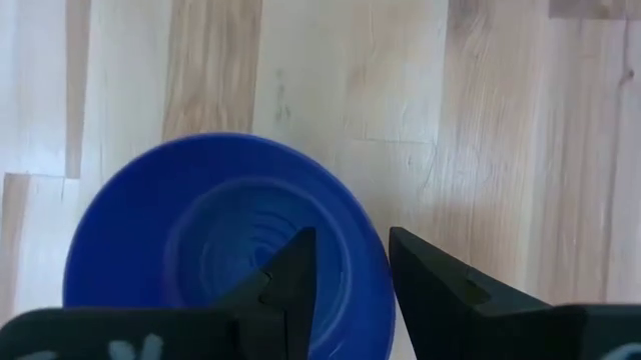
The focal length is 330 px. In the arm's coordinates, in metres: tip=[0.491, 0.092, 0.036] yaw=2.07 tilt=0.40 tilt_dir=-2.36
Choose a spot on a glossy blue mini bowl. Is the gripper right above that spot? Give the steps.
Glossy blue mini bowl: pixel (210, 201)
Spot straight below the gripper: (355, 225)
Offset right in the picture: about -0.069 m
Offset up in the picture: about 0.011 m
Picture right, in the arm's axes = (cos(yaw), sin(yaw)) = (cos(2.07), sin(2.07)) = (-0.479, 0.878)
Picture up, in the arm's axes = (-sin(yaw), cos(yaw)) = (-0.878, -0.479)
Move = offset right * picture right + offset up * picture up = -0.069 * (-0.479, 0.878) + 0.011 * (-0.878, -0.479) = (0.023, -0.066) m
New position = tip + move = (0.491, 0.092) + (0.023, -0.066) = (0.514, 0.026) m
Length of the move = sqrt(0.023^2 + (-0.066)^2) = 0.070 m
Lined up (within 0.02 m)? 0.070 >= 0.02, so no
